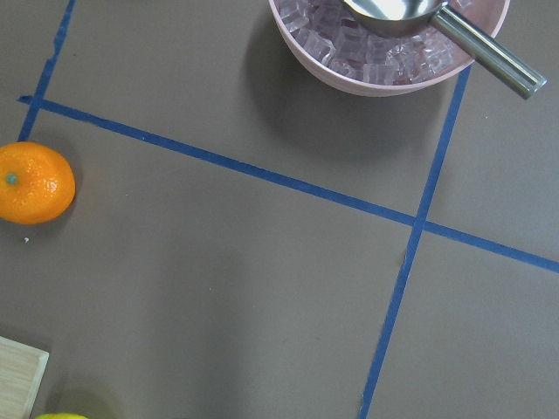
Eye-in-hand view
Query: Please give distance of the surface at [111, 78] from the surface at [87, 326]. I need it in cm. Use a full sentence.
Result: The surface at [111, 78] and the surface at [87, 326] are 24.5 cm apart.
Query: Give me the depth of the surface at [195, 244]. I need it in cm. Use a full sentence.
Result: The estimated depth of the surface at [195, 244] from the camera is 39.8 cm.
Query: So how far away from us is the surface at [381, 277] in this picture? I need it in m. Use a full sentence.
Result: The distance from the camera to the surface at [381, 277] is 0.401 m.
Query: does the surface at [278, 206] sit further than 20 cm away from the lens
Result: Yes.
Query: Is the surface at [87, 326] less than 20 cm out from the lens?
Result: No.
